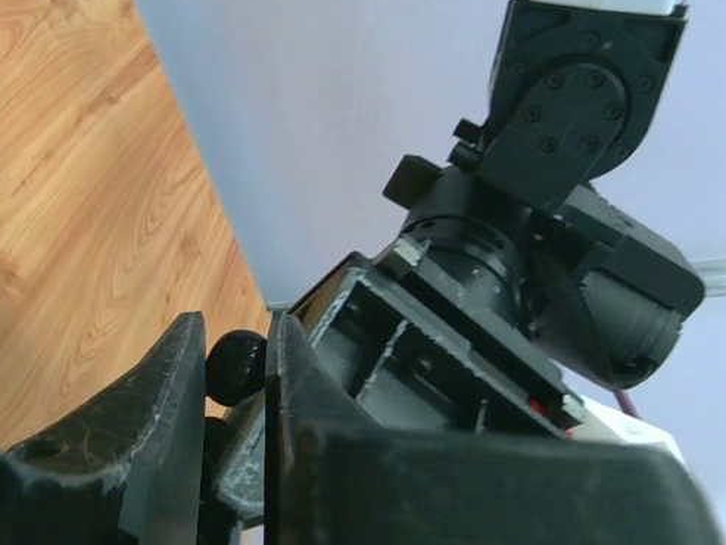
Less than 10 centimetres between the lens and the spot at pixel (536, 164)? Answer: No
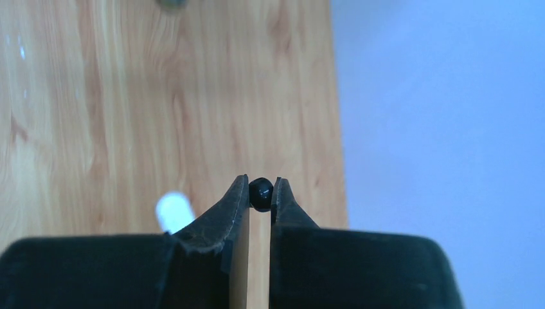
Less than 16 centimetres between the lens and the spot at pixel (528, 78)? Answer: No
